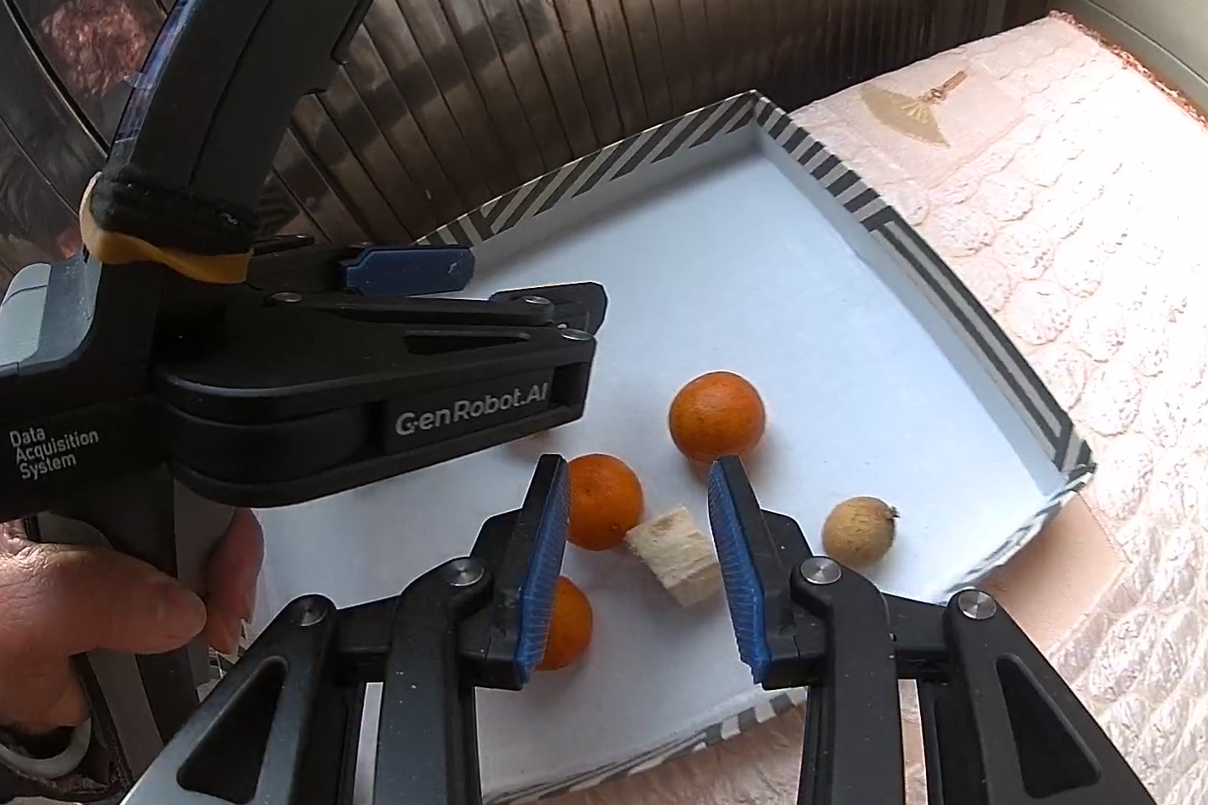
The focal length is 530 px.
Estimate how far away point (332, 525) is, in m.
0.199
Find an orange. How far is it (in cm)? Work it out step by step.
Pixel: (605, 489)
Opposite edges: (604, 550), (606, 455)
Size in pixels = √((606 - 604)² + (550 - 455)²) = 95 px
Physical size ≈ 3.1 cm
Depth = focal length × physical size / size in pixels = 530 × 3.1 / 95 = 17.3 cm
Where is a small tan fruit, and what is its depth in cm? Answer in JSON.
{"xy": [860, 528], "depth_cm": 14.0}
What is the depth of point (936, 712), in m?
0.054
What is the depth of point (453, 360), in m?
0.082
